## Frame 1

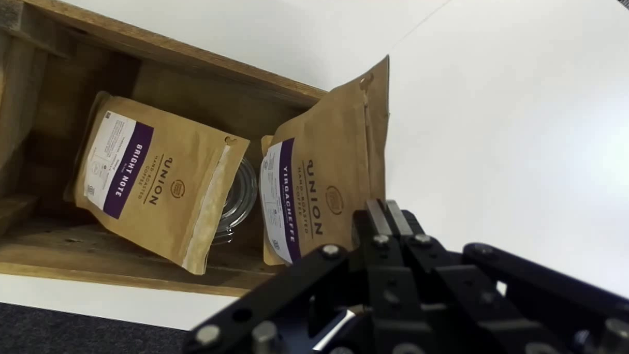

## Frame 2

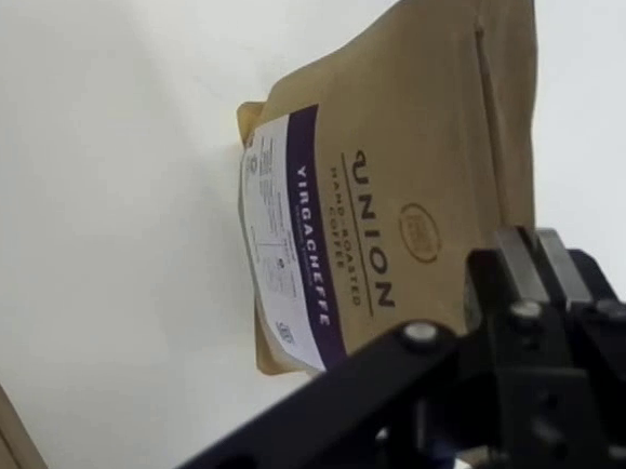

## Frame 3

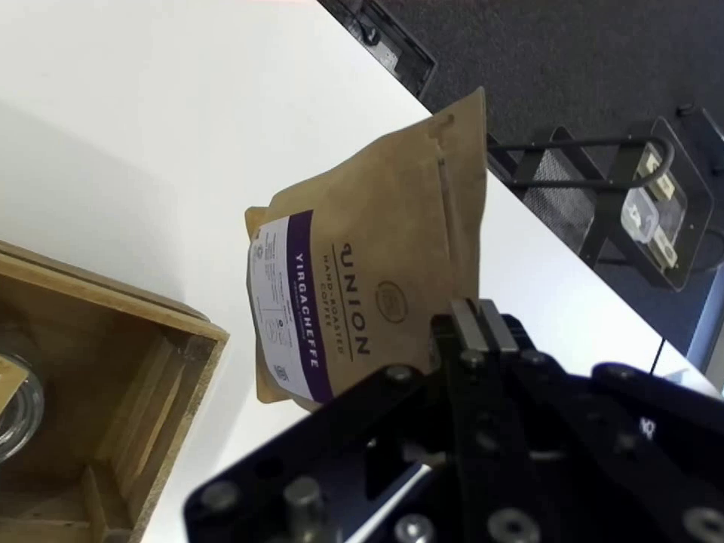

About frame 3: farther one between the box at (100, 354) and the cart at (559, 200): The cart
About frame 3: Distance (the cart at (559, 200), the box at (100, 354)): 140.5 centimeters
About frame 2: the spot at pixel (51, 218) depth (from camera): 33.8 centimeters
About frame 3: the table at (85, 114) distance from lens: 51.3 centimeters
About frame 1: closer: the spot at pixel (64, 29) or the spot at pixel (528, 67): The spot at pixel (64, 29)
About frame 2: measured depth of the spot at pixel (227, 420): 36.8 centimeters
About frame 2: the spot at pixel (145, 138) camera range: 34.4 centimeters
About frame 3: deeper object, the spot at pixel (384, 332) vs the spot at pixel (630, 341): The spot at pixel (630, 341)
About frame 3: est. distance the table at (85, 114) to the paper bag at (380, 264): 45.3 centimeters
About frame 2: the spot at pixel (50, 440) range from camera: 34.8 centimeters
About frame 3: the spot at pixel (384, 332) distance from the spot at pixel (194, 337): 35.4 centimeters
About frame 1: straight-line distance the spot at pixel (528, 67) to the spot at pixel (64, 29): 66.8 centimeters
